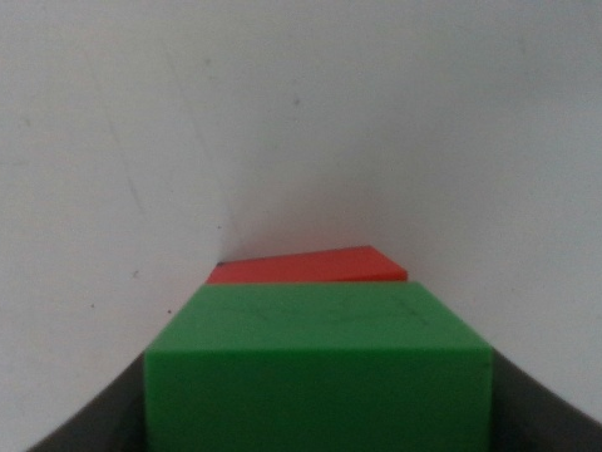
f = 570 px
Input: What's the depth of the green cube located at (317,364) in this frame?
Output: The green cube located at (317,364) sits about 3.9 inches away.
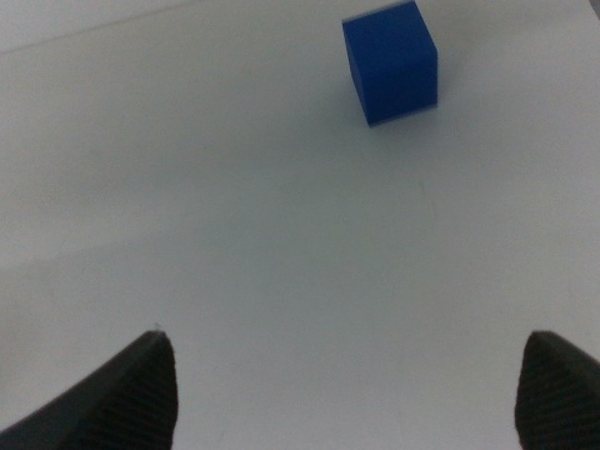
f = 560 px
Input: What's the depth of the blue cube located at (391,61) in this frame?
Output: The blue cube located at (391,61) sits about 14.0 inches away.
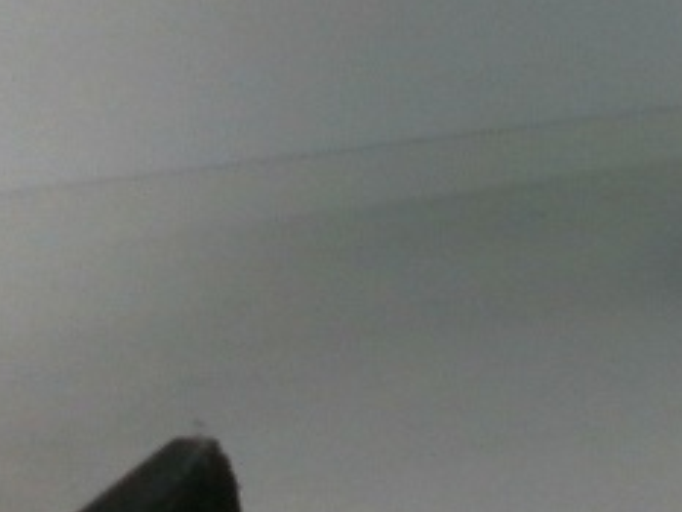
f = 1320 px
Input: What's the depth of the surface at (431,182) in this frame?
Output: The surface at (431,182) sits about 24.3 inches away.
